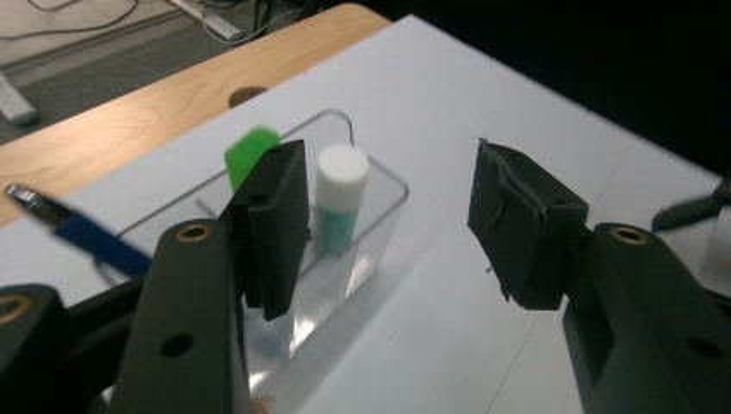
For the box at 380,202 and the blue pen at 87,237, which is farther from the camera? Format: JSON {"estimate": "box"}
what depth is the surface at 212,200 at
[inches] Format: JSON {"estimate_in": 7}
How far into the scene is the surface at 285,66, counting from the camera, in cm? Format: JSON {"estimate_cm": 42}
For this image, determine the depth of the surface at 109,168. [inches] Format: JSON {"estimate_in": 12}
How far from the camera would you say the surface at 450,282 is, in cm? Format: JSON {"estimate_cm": 26}
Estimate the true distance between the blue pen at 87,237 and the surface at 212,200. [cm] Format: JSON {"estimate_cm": 5}
